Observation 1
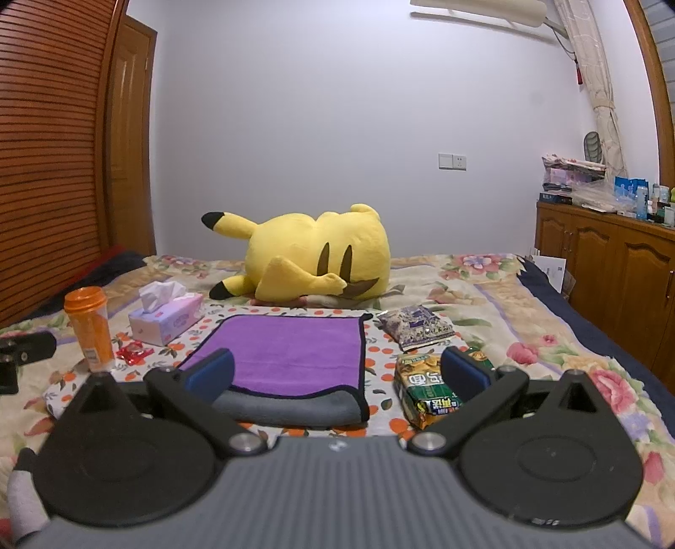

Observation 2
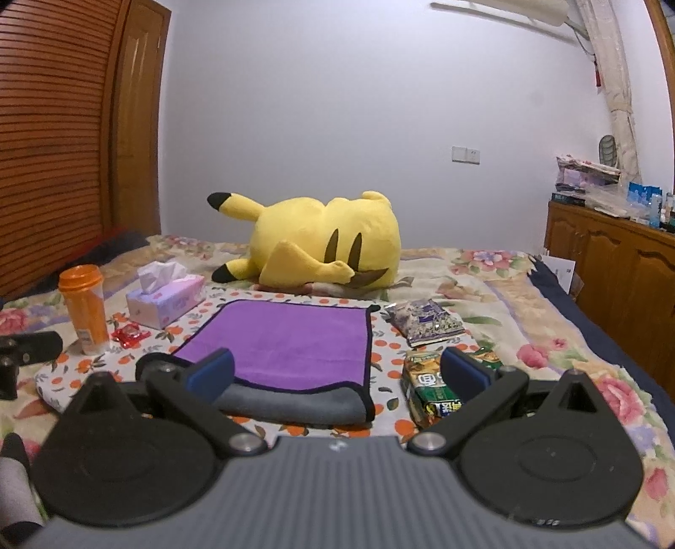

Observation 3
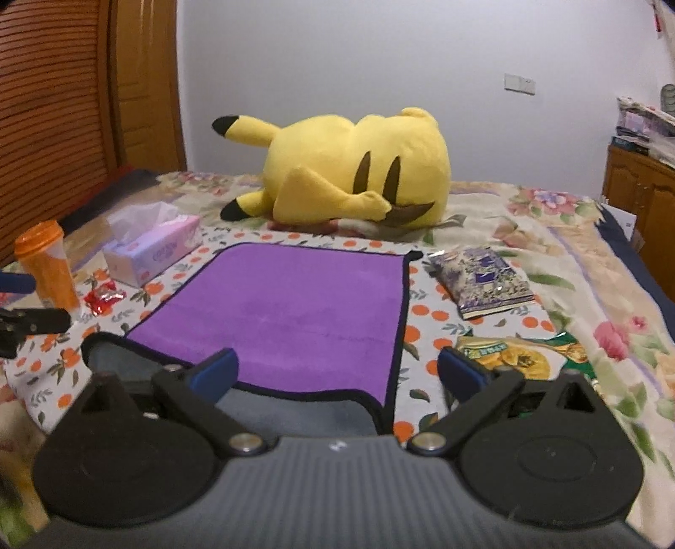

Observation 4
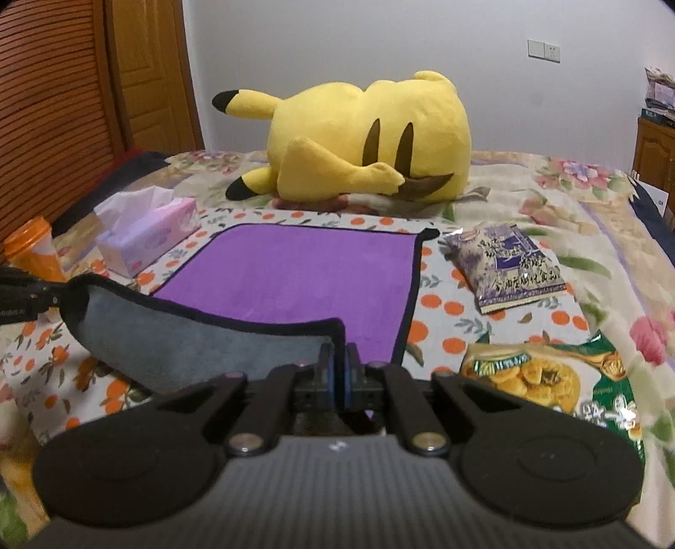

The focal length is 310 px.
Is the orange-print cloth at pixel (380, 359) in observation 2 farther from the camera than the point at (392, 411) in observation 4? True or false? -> true
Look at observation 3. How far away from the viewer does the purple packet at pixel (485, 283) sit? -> around 1.1 ft
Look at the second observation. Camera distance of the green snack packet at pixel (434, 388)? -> around 1.1 ft
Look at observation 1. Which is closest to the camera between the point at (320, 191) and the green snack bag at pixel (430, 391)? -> the green snack bag at pixel (430, 391)
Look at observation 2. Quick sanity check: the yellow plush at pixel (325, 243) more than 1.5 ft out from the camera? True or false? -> true
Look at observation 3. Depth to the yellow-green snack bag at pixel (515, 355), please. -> around 0.7 ft
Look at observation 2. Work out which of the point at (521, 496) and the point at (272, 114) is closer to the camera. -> the point at (521, 496)
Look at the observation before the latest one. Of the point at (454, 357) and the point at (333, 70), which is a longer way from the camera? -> the point at (333, 70)
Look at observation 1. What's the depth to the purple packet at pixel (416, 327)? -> around 1.8 ft
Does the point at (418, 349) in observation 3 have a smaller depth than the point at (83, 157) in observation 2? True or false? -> true
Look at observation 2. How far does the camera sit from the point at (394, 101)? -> around 5.1 ft
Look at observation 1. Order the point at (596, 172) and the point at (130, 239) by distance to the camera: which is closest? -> the point at (596, 172)
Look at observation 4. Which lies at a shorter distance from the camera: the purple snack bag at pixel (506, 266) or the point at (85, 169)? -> the purple snack bag at pixel (506, 266)
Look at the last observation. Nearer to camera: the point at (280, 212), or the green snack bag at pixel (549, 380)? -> the green snack bag at pixel (549, 380)
